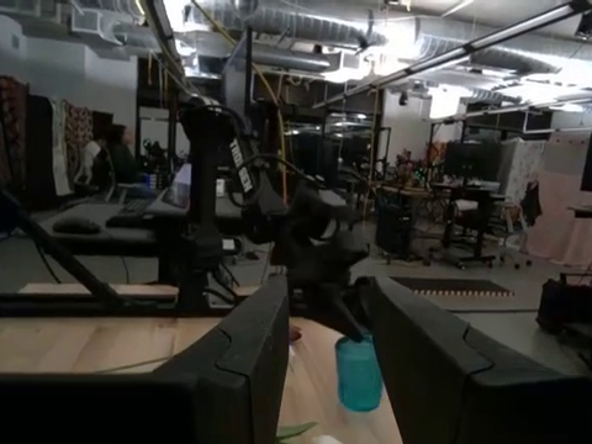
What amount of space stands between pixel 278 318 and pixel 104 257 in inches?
45.64

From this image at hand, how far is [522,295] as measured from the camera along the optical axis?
3670 mm

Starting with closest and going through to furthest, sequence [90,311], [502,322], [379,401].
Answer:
[379,401], [90,311], [502,322]

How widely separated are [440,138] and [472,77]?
90.6 cm

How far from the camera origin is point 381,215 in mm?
4934

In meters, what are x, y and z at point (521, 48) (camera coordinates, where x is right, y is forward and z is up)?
(2.745, 4.866, 2.115)

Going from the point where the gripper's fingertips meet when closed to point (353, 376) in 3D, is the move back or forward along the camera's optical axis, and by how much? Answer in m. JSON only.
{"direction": "forward", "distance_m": 0.394}

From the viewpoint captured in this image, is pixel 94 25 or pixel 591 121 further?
pixel 591 121

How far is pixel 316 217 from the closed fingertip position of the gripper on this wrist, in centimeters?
45.4

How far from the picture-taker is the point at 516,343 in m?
2.650

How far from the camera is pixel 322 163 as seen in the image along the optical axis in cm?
561.1

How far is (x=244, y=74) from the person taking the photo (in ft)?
3.510

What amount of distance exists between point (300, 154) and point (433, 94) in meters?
2.027

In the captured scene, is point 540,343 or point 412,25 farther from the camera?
point 412,25

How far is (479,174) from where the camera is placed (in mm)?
4692

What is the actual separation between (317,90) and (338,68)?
1.486ft

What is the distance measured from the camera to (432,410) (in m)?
0.072

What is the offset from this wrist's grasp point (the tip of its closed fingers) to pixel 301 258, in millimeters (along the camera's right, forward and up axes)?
(-2, 458, -32)

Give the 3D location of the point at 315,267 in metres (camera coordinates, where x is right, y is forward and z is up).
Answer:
(0.026, 0.542, -0.061)

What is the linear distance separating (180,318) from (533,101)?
6056 mm

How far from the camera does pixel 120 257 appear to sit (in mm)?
1119

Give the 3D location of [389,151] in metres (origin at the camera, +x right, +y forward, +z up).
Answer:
(1.305, 5.630, 0.995)

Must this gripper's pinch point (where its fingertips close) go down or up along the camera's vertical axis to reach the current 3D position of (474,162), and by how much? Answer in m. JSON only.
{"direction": "up", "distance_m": 0.724}

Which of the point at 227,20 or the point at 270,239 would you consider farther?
the point at 227,20

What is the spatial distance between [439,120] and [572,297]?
3328 millimetres

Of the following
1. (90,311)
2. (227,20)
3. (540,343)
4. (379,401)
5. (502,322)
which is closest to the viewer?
(379,401)

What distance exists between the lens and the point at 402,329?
0.083m
